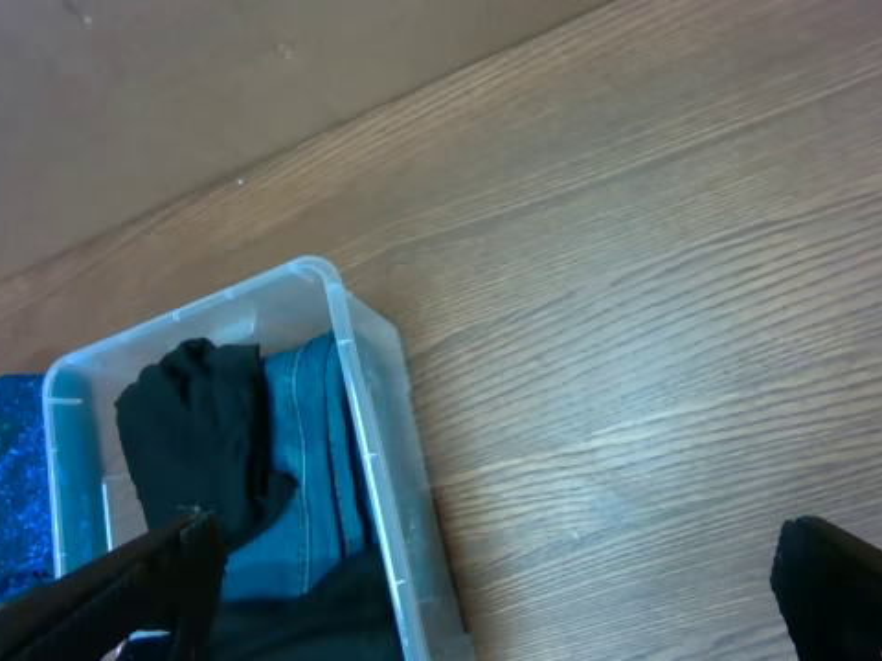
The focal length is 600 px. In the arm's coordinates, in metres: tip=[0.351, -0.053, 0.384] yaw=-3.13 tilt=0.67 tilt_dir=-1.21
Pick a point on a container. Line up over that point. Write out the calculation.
Container: at (293, 303)
Going straight down, the gripper lands at: (632, 468)
Gap right in the image: about -0.251 m
Gap up in the image: about 0.125 m
Image right, in the arm's axes = (cos(yaw), sin(yaw)) = (cos(-3.13), sin(-3.13)) = (-1.000, -0.012)
Image up, in the arm's axes = (-sin(yaw), cos(yaw)) = (0.012, -1.000)
Move = gap right * image right + gap up * image up = -0.251 * (-1.000, -0.012) + 0.125 * (0.012, -1.000) = (0.253, -0.122) m
Target = tip + move = (0.351, -0.053) + (0.253, -0.122) = (0.604, -0.175) m
Distance to move = sqrt(0.253^2 + (-0.122)^2) = 0.281 m
Lined up before moving (within 0.02 m)? 0.281 >= 0.02, so no
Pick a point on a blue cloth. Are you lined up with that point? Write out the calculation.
Blue cloth: at (322, 531)
Going straight down, the gripper lands at: (632, 468)
Gap right in the image: about -0.231 m
Gap up in the image: about -0.049 m
Image right, in the arm's axes = (cos(yaw), sin(yaw)) = (cos(-3.13), sin(-3.13)) = (-1.000, -0.012)
Image up, in the arm's axes = (-sin(yaw), cos(yaw)) = (0.012, -1.000)
Move = gap right * image right + gap up * image up = -0.231 * (-1.000, -0.012) + (-0.049) * (0.012, -1.000) = (0.230, 0.052) m
Target = tip + move = (0.351, -0.053) + (0.230, 0.052) = (0.581, -0.001) m
Distance to move = sqrt(0.230^2 + 0.052^2) = 0.236 m
Lined up (within 0.02 m)? 0.236 >= 0.02, so no
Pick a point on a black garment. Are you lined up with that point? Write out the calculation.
Black garment: at (192, 410)
Going straight down, the gripper lands at: (632, 468)
Gap right in the image: about -0.322 m
Gap up in the image: about 0.042 m
Image right, in the arm's axes = (cos(yaw), sin(yaw)) = (cos(-3.13), sin(-3.13)) = (-1.000, -0.012)
Image up, in the arm's axes = (-sin(yaw), cos(yaw)) = (0.012, -1.000)
Move = gap right * image right + gap up * image up = -0.322 * (-1.000, -0.012) + 0.042 * (0.012, -1.000) = (0.323, -0.038) m
Target = tip + move = (0.351, -0.053) + (0.323, -0.038) = (0.674, -0.091) m
Distance to move = sqrt(0.323^2 + (-0.038)^2) = 0.325 m
Lined up (within 0.02 m)? 0.325 >= 0.02, so no
